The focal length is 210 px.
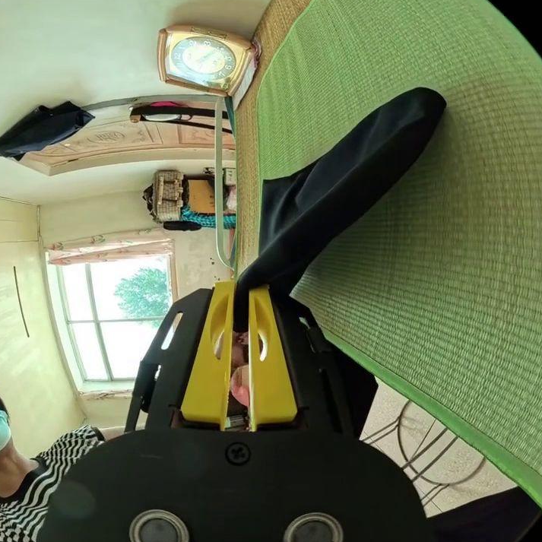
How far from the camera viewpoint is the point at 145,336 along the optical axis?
10.916 feet

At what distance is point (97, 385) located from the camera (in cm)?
300.6

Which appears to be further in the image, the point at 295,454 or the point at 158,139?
the point at 158,139

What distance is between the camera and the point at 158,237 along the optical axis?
2.93m

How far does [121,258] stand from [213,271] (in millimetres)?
1496

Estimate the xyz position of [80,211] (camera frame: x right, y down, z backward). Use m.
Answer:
(-2.916, -1.020, -2.434)

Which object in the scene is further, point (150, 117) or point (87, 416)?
point (87, 416)

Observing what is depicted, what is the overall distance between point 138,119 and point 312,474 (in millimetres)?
1618

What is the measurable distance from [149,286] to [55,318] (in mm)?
1989

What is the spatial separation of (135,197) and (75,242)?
1252 mm

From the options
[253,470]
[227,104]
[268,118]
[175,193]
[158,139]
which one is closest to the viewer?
[253,470]

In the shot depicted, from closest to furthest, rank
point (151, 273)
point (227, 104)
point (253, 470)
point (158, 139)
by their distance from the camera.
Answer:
point (253, 470)
point (227, 104)
point (158, 139)
point (151, 273)

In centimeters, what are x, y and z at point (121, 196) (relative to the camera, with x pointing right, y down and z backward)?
(-222.9, -119.8, -264.8)

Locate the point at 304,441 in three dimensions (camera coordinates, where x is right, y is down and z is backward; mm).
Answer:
(10, 44, -45)

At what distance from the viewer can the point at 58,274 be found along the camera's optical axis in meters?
2.60

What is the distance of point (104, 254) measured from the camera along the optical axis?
8.791ft

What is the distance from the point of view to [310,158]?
43.7 centimetres

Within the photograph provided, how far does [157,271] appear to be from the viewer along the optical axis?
3200mm

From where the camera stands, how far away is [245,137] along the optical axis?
83.4 centimetres

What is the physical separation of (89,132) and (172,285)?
254.1 cm

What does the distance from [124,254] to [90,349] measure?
220.4 centimetres

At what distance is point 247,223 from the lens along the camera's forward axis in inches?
34.53

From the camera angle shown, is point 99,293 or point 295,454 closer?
point 295,454
